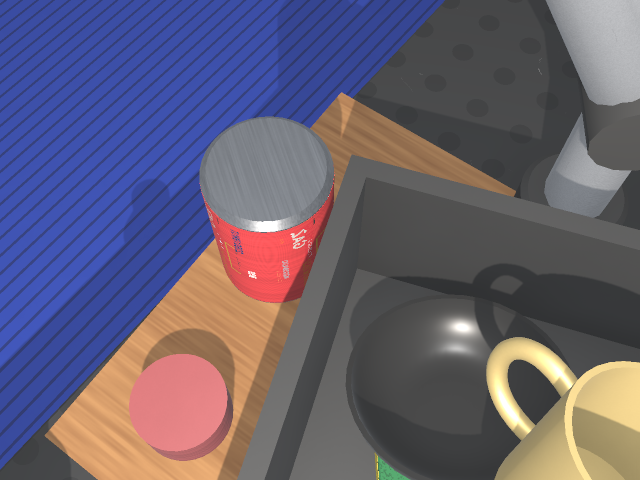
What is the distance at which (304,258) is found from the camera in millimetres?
430

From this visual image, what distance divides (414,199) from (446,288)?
104 millimetres

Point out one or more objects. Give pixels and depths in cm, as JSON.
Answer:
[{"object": "cylinder", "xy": [181, 407], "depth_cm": 42.1}, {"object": "bowl", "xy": [442, 386], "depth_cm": 42.5}]

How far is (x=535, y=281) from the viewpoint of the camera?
428 mm

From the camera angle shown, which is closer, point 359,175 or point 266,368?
point 359,175

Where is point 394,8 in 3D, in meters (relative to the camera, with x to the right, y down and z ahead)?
(0.152, -0.471, 1.494)

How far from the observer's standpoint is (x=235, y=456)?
439mm

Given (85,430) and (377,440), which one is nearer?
(377,440)

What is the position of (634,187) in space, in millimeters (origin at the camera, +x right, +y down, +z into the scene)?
(223, -37, 520)

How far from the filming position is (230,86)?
140.9 centimetres

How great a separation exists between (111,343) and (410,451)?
87.7 cm

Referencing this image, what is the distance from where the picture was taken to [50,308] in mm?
1209

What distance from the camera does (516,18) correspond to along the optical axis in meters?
0.590

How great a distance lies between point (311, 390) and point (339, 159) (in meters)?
0.186

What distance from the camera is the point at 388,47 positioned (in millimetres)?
1449

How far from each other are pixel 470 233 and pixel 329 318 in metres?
0.090

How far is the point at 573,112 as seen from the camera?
0.549 m

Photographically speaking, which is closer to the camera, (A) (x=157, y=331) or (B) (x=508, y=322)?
(B) (x=508, y=322)
